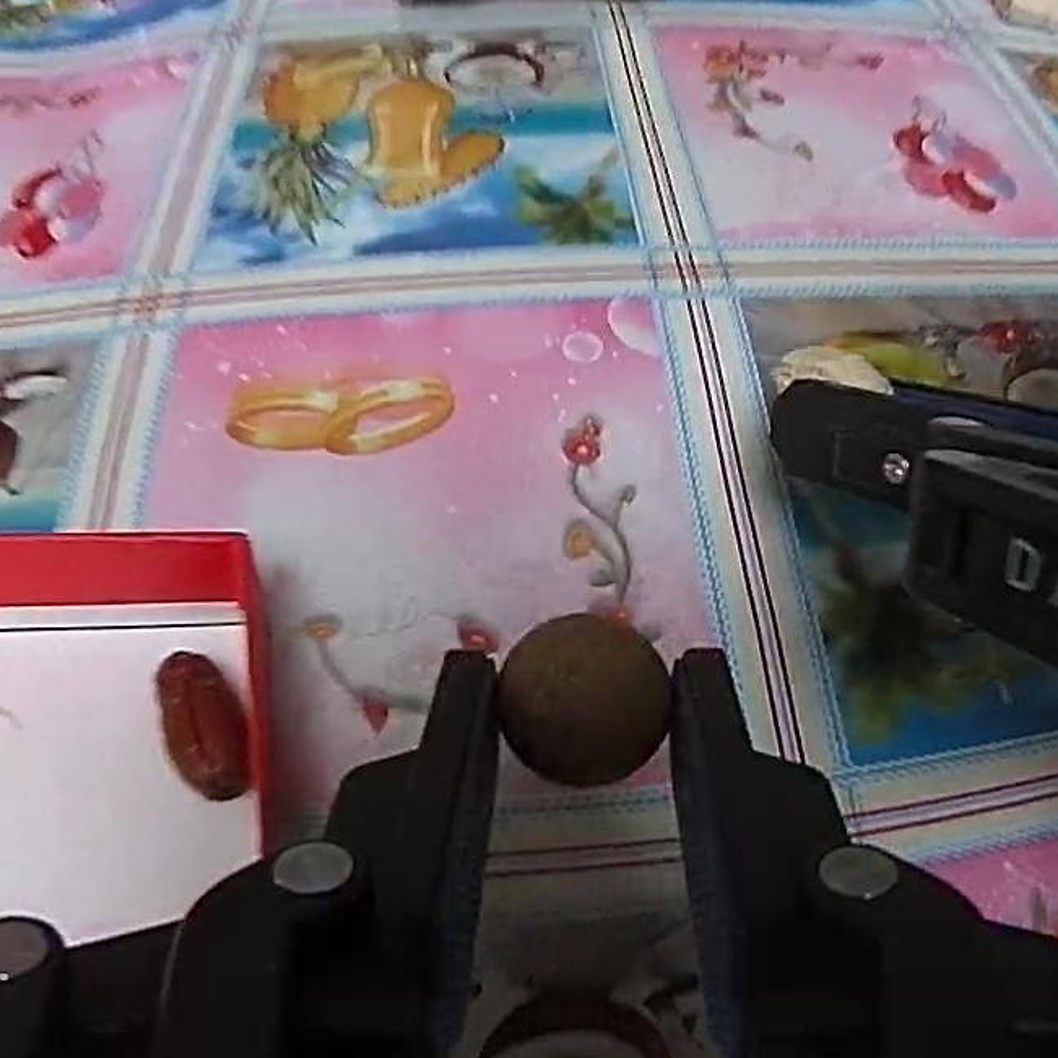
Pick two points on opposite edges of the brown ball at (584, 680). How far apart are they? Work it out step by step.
Real size ≈ 2.0 cm
Opposite edges: (584, 613), (584, 785)
Size in the image = 785 - 613 = 172 px
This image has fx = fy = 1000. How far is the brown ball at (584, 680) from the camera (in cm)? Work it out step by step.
Depth = focal length * real size / size in the image = 1000 * 2.0 / 172 = 11.6 cm
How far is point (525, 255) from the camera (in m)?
0.269
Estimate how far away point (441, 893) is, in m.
0.080
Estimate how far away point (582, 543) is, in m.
0.214
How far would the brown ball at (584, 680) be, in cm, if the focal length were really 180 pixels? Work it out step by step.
Depth = focal length * real size / size in the image = 180 * 2.0 / 172 = 2.1 cm
